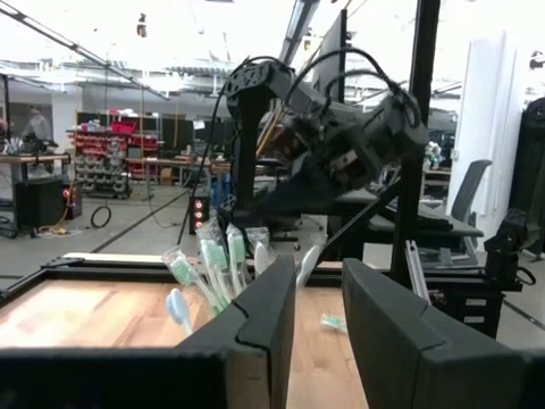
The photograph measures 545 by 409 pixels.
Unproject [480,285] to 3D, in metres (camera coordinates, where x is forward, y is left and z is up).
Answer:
(0.645, -0.376, -0.146)

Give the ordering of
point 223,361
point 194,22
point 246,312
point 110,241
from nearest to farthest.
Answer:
point 223,361 → point 246,312 → point 110,241 → point 194,22

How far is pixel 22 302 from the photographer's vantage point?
1.746ft

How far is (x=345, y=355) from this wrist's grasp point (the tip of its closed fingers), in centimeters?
34.8

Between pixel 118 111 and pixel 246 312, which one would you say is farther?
pixel 118 111

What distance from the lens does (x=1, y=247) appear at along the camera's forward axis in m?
3.001

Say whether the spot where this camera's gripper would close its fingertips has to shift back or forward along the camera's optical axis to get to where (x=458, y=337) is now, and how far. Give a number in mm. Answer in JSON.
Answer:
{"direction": "back", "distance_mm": 49}

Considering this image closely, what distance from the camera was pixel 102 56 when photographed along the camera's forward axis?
4.466 meters

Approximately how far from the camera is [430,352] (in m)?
0.056

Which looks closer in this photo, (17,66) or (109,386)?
(109,386)

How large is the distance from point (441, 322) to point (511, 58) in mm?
3492

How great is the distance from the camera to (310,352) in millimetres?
419

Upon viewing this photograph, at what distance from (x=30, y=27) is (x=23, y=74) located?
0.557m

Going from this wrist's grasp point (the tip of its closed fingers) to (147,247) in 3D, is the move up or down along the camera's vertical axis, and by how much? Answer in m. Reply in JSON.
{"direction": "down", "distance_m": 0.332}

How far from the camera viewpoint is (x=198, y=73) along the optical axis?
4.608 meters

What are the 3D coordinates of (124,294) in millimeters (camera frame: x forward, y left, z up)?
(556, 222, -135)

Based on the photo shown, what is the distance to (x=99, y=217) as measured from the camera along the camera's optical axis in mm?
3821

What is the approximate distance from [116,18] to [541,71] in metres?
4.673

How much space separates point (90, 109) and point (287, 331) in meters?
5.346

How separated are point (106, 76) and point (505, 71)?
433.7cm

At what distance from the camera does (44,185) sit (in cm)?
343.9

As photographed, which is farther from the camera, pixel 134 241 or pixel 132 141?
pixel 132 141

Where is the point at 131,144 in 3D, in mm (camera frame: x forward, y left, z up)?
(4532, 1718, 724)

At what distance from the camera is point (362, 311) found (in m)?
0.084

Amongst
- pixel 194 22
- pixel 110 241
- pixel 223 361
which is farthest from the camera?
pixel 194 22

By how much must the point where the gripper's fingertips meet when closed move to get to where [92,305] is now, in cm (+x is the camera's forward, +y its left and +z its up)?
(41.7, 26.9, -12.2)

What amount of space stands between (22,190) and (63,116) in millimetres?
1720
